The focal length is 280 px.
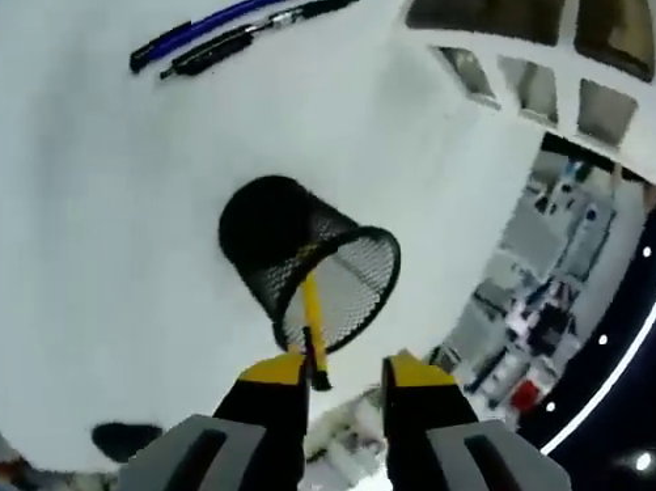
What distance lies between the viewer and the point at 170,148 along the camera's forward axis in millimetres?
140

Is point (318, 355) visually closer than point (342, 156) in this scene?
Yes

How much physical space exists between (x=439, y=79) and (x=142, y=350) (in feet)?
1.293

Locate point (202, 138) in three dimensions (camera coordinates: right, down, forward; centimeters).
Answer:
(-7.9, -6.4, 15.0)

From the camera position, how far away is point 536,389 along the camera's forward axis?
132.03 inches

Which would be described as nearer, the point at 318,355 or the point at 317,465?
the point at 318,355

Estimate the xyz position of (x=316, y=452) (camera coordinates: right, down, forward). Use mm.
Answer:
(-275, 3460, 3697)

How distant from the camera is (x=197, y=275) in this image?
0.641ft

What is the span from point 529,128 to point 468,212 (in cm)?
35.3

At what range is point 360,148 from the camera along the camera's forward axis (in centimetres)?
23.3

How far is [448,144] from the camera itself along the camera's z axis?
31.7 centimetres

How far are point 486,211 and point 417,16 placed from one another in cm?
49.0

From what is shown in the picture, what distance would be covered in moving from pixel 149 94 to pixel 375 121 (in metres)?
0.182

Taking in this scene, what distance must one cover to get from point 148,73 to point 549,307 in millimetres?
3184

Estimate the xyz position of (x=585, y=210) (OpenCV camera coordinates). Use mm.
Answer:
(4307, -520, 3129)

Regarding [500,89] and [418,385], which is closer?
[418,385]

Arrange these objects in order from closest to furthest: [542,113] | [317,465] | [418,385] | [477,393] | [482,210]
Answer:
[418,385] < [542,113] < [482,210] < [317,465] < [477,393]

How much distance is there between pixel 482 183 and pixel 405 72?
332 mm

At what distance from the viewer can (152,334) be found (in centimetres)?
19.0

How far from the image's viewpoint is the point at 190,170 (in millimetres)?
156

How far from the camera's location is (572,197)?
3.307 meters

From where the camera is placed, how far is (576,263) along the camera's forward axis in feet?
10.616

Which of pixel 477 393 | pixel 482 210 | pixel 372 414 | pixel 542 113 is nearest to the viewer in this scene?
pixel 542 113
